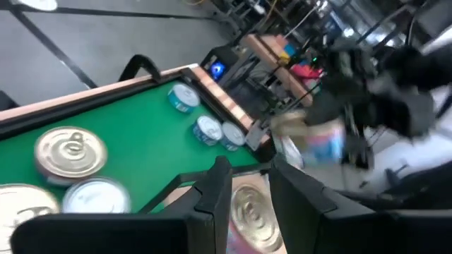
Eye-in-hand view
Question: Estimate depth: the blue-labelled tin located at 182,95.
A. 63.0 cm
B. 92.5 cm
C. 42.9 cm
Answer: A. 63.0 cm

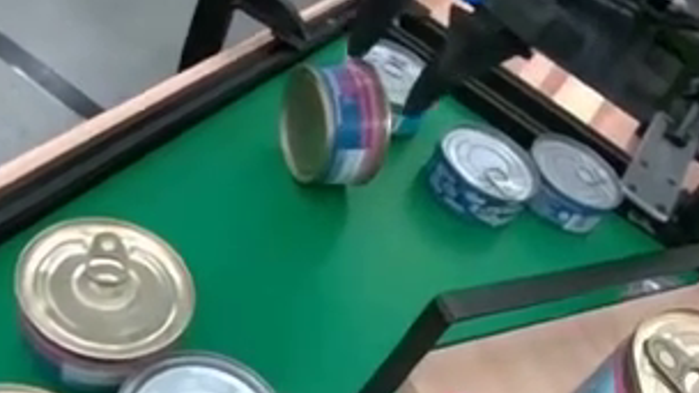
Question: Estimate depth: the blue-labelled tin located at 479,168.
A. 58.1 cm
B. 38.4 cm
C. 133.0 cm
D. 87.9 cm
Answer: A. 58.1 cm

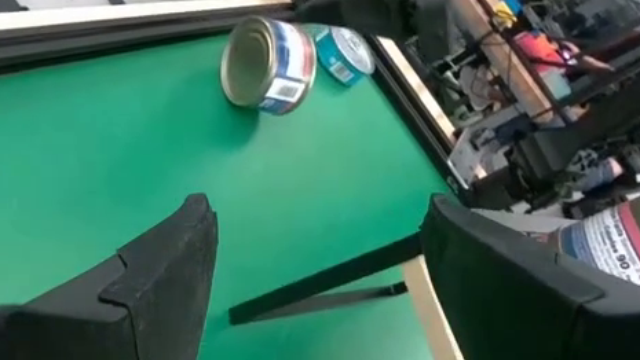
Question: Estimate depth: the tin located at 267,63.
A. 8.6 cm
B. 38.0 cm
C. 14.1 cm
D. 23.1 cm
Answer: B. 38.0 cm

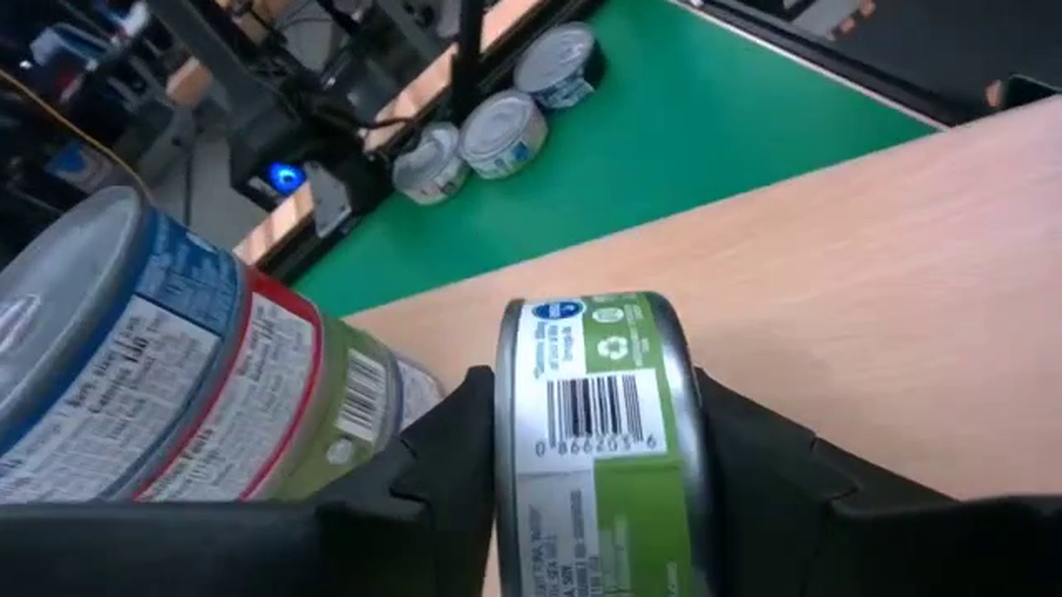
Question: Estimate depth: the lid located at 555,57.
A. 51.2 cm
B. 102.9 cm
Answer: A. 51.2 cm

